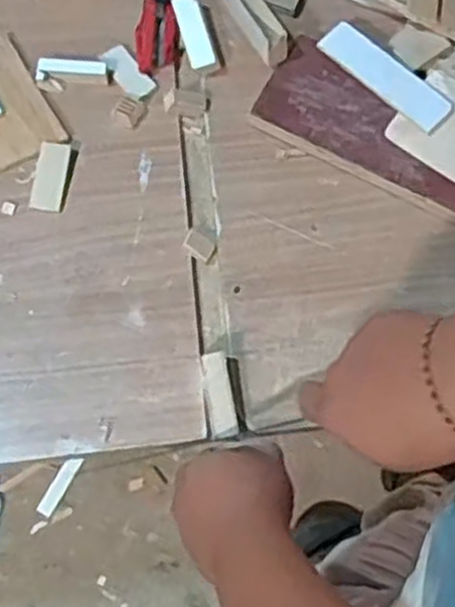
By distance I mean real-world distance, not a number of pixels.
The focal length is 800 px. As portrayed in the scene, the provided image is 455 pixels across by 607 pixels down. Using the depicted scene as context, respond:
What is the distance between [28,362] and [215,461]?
0.519ft

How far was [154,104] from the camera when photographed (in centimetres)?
65.7

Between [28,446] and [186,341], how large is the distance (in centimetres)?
13.0

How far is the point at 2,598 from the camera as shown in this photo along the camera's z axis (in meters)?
1.26

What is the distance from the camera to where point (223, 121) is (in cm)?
65.6

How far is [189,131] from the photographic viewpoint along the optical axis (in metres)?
0.66

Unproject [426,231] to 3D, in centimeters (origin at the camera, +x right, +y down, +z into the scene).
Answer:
(15.8, -5.8, 62.5)

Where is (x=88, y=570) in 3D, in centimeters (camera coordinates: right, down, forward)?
(-20.6, 39.0, 126.8)

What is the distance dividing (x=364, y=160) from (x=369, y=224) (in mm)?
52

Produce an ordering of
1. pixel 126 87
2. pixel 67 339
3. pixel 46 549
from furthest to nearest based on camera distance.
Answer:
pixel 46 549 > pixel 126 87 > pixel 67 339

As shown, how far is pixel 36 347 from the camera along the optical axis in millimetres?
595

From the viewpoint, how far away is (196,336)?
1.976ft

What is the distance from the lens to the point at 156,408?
585 millimetres

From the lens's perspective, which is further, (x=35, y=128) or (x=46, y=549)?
(x=46, y=549)

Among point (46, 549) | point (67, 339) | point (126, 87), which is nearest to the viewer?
point (67, 339)

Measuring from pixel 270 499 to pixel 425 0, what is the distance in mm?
425

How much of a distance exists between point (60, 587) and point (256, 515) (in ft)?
2.85

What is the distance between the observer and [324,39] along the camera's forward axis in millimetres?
652

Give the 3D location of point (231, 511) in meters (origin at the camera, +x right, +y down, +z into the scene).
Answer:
(0.003, 0.120, 0.489)

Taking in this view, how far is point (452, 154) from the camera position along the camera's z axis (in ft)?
2.03

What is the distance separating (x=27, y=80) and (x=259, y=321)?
28.0 cm

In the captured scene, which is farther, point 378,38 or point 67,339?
point 378,38
